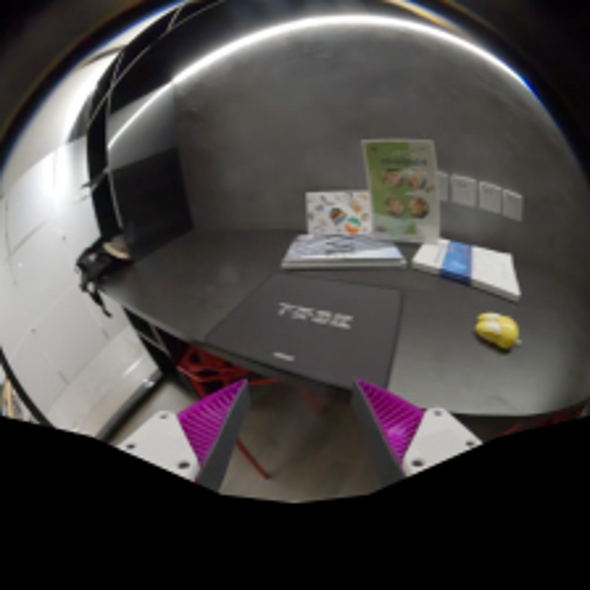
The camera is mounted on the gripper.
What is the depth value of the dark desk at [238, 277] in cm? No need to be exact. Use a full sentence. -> The range from the camera to the dark desk at [238, 277] is 56cm.
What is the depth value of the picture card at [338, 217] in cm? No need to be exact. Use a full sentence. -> The range from the camera to the picture card at [338, 217] is 72cm.
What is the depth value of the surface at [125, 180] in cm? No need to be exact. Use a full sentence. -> The range from the camera to the surface at [125, 180] is 68cm.
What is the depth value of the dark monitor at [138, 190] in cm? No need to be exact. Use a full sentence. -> The range from the camera to the dark monitor at [138, 190] is 76cm.
